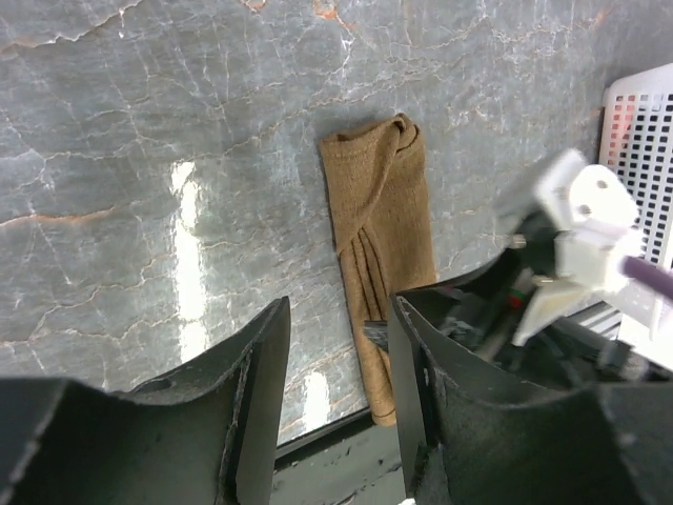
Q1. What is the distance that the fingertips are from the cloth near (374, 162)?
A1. 150 millimetres, roughly.

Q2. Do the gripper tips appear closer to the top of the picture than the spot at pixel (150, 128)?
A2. No.

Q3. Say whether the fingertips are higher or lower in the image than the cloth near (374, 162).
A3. The fingertips are lower in the image.

